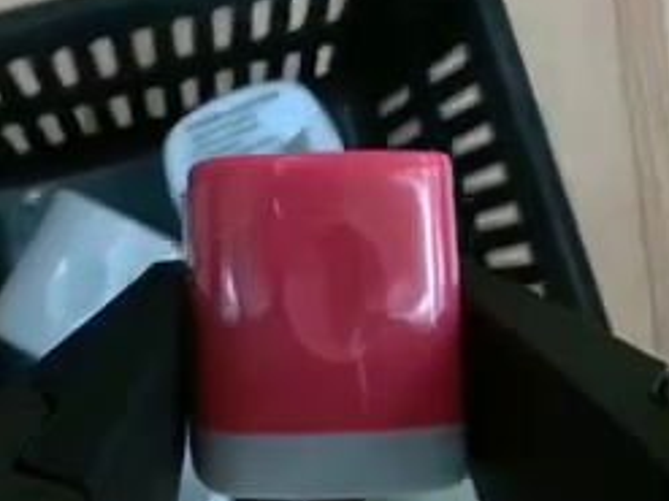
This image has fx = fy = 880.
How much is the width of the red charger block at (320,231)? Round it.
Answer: 3 cm
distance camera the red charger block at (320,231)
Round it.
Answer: 9 cm
